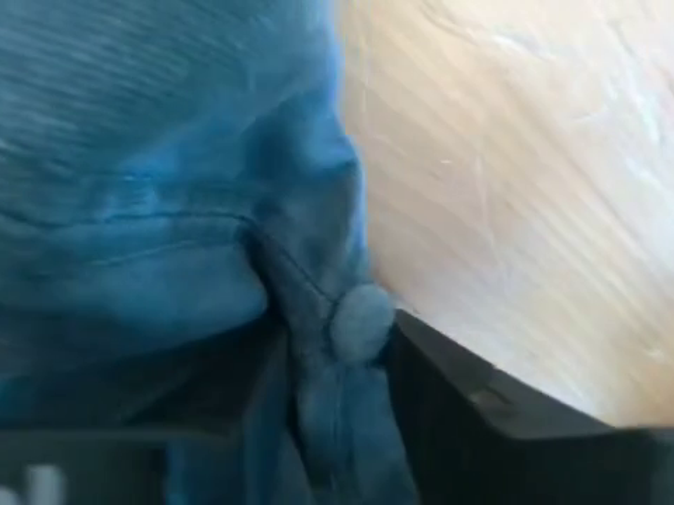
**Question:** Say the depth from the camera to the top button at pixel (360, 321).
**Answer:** 3.8 inches

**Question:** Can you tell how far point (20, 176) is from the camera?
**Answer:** 2.9 inches

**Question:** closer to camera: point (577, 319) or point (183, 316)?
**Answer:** Point (183, 316)

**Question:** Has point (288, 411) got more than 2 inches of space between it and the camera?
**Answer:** Yep

